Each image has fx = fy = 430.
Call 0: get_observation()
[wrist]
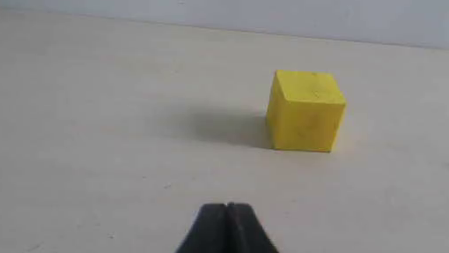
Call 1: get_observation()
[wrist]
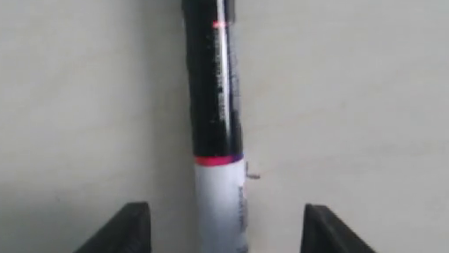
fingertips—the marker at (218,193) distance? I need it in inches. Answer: ~0.5 inches
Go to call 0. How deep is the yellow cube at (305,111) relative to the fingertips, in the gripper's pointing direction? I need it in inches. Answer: ~10.9 inches
